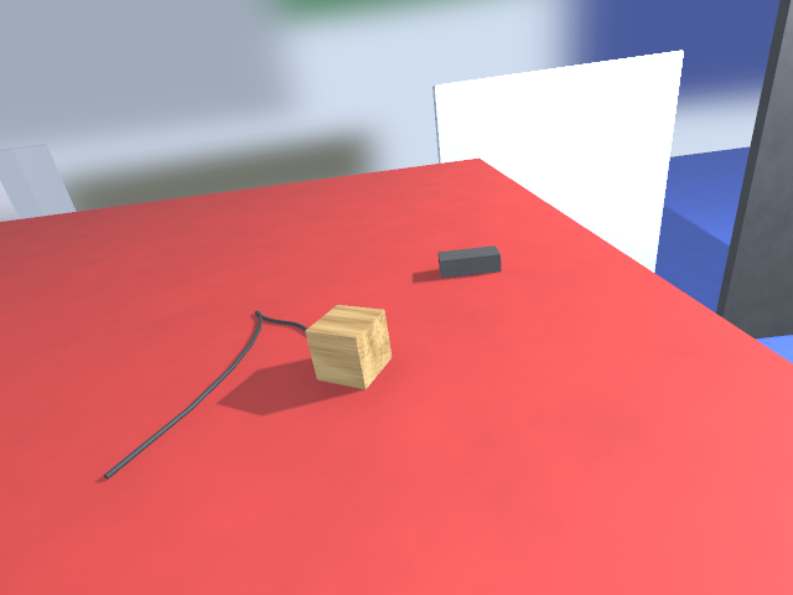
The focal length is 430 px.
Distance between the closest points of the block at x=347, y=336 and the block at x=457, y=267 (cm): 13.9 centimeters
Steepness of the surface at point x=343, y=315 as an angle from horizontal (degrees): 0°
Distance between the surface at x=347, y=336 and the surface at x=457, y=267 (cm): 18.5 centimeters
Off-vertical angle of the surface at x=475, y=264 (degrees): 0°
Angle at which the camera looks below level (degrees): 24°
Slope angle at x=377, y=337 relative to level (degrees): 90°
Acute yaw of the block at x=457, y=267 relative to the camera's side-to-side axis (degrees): 1°
